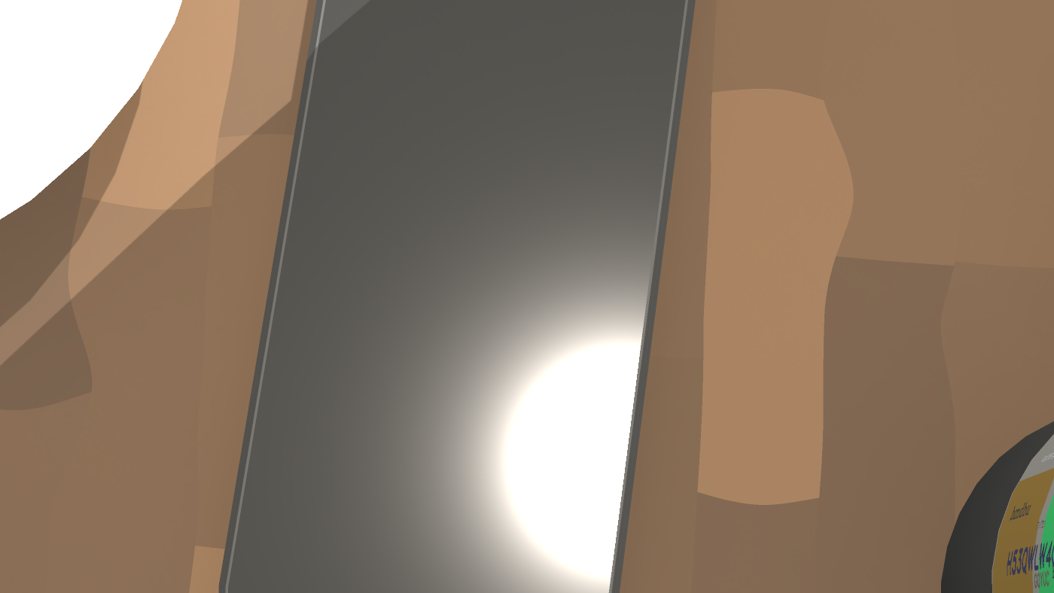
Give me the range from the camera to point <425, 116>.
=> 0.372 m
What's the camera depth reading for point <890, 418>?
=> 0.370 m
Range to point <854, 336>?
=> 0.373 m
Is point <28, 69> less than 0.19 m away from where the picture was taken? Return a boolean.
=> false
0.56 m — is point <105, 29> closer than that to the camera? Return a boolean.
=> true
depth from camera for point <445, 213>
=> 0.369 m
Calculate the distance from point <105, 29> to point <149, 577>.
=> 0.102 m
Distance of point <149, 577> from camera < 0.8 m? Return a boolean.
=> true
